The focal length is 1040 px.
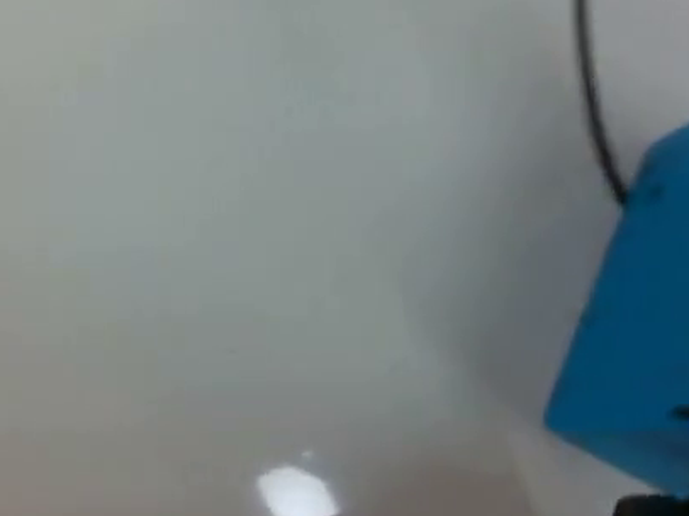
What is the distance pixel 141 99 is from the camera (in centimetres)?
14.3

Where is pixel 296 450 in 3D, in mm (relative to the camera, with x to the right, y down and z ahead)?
(-7, 26, 140)

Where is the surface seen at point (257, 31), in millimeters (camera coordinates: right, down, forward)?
(-13, -33, 150)

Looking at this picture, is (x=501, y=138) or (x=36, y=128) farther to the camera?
(x=501, y=138)

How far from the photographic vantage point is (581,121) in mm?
166

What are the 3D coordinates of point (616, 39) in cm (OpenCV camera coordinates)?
(4.3, -3.4, 17.1)

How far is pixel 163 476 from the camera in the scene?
13.4 cm

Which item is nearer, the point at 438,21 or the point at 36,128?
the point at 36,128

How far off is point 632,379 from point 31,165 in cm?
8.3

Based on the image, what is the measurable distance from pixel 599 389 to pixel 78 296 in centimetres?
7.1

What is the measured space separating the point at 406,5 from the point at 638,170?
0.04 metres

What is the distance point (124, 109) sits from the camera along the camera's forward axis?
0.465 ft

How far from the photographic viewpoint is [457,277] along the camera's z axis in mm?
153

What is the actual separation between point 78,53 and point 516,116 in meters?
0.07

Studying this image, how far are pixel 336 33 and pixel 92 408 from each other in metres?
0.07

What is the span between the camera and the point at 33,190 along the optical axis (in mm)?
135

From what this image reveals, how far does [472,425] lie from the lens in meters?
0.15

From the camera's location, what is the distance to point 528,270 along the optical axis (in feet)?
0.52

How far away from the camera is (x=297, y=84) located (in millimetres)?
151

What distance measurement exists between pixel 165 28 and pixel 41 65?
1.8 cm
